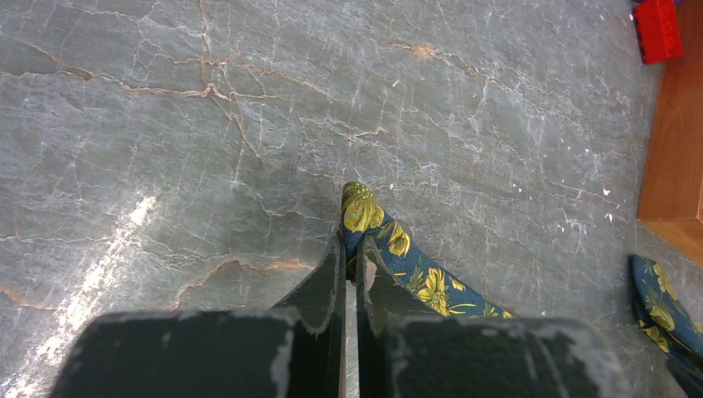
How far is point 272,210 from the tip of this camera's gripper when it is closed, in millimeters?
75

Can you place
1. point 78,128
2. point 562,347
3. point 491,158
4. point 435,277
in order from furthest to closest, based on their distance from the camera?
point 491,158
point 435,277
point 78,128
point 562,347

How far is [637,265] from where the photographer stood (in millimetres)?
344

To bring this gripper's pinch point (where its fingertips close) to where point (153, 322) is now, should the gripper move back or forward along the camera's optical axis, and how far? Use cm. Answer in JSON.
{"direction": "back", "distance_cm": 11.6}

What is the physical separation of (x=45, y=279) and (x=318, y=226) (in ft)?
0.43

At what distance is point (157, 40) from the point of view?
0.612 ft

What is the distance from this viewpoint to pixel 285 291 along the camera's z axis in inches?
8.10

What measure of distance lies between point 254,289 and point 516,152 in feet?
0.75

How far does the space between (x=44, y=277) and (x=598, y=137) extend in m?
0.43

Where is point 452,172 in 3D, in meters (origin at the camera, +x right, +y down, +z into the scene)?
(0.070, -0.020, 0.264)

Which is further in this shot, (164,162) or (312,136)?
(312,136)

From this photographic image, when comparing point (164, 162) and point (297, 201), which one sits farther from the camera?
point (297, 201)

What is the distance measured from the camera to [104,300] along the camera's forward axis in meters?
0.17

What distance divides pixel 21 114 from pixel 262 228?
120mm

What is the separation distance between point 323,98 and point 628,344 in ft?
1.20

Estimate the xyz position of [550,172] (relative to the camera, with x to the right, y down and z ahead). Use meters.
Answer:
(0.168, -0.024, 0.310)

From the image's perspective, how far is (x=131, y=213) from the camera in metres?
0.18

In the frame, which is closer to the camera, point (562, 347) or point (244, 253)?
point (562, 347)

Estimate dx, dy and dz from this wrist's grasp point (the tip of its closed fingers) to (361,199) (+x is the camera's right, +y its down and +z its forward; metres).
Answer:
(0.004, -0.019, 0.009)

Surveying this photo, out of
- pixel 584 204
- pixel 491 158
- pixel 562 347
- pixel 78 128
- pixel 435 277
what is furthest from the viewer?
pixel 584 204

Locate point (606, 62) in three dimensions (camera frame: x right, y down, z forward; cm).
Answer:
(25.2, -13.9, 35.8)

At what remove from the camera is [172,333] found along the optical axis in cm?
3.2

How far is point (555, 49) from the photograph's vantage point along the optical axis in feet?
1.06

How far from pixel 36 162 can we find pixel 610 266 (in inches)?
17.03

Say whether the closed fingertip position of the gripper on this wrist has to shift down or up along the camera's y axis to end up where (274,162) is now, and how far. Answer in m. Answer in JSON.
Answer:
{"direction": "up", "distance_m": 0.040}

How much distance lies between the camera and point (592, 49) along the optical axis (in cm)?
35.0

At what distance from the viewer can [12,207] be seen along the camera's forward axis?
0.516 ft
